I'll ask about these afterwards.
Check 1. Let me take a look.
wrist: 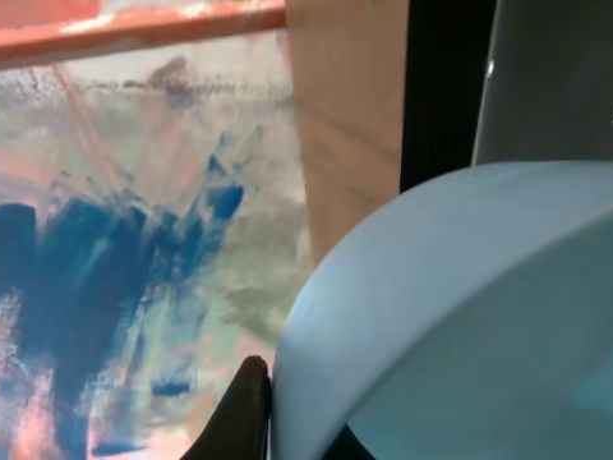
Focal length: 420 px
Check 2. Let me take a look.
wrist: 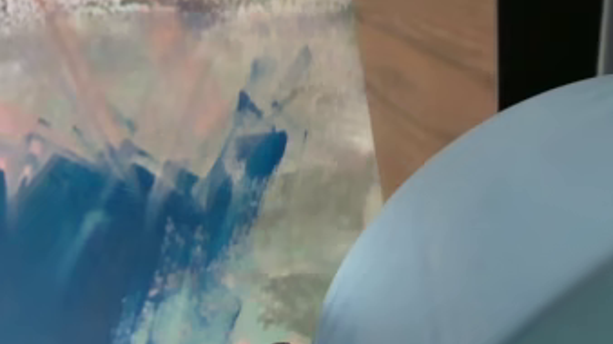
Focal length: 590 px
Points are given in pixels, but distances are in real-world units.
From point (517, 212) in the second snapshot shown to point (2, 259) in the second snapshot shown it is 605 mm.
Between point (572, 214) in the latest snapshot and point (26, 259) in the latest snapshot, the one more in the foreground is point (572, 214) in the latest snapshot.
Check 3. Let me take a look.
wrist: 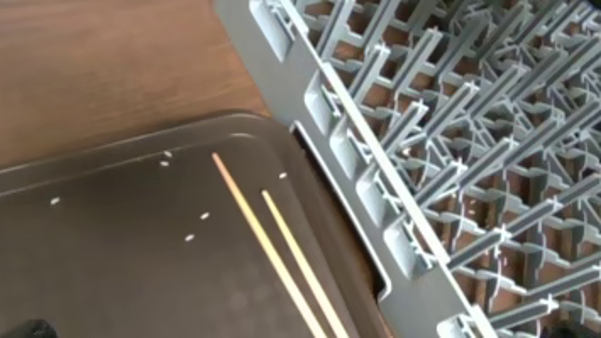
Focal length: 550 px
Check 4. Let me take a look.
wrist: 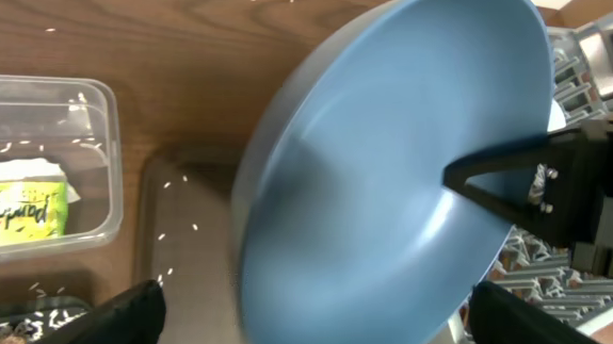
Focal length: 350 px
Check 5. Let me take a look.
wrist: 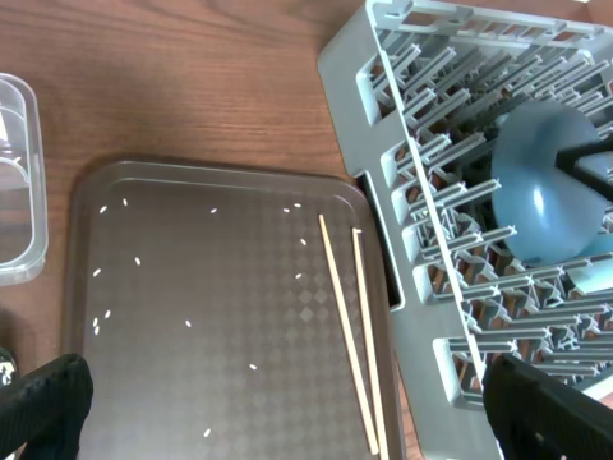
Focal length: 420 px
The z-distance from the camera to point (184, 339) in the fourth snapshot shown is 330 mm.
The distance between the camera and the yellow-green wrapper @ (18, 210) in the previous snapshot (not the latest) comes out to 291 mm.
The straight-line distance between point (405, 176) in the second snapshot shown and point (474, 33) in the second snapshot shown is 214 mm.
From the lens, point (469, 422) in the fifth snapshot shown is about 370 mm away.
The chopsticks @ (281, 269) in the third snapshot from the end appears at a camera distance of 411 mm.
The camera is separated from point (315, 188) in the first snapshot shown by 536 mm.
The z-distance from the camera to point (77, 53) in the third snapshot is 456 mm.
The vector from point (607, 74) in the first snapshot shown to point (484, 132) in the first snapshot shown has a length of 67 mm.
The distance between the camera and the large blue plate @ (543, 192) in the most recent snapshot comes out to 439 mm.
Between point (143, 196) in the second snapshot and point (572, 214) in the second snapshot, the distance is 557 mm.
